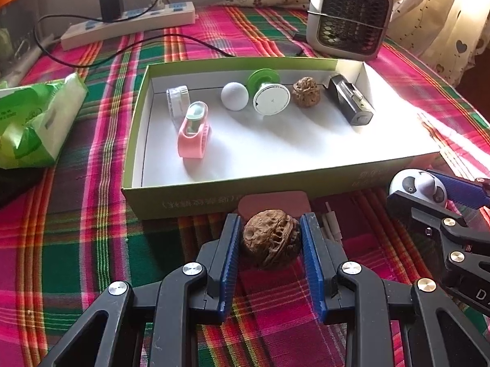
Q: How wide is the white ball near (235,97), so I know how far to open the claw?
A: 2.5 cm
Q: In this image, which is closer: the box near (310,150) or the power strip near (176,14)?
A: The box
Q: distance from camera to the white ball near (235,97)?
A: 21.7 cm
